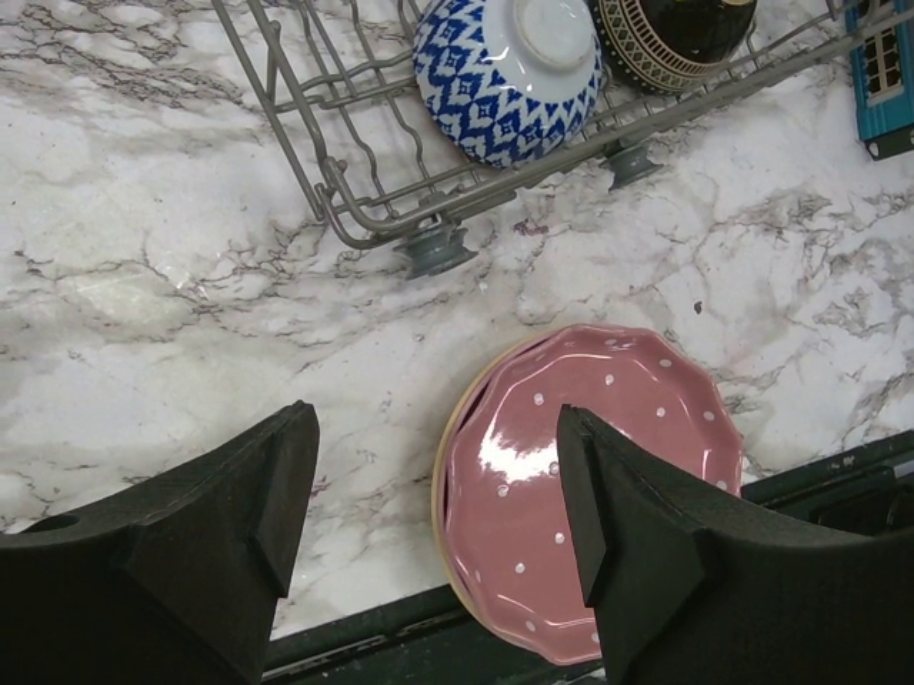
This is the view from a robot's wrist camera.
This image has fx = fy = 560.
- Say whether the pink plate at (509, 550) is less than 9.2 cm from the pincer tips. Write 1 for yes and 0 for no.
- 0
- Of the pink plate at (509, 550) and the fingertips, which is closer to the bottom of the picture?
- The pink plate at (509, 550) is nearer the bottom of the picture than the fingertips.
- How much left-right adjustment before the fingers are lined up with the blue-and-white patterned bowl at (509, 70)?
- Roughly 3.1 cm right for the blue-and-white patterned bowl.
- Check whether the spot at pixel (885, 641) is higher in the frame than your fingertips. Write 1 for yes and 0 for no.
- 0.
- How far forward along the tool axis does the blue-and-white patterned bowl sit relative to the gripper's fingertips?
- About 21.4 cm, forward only.
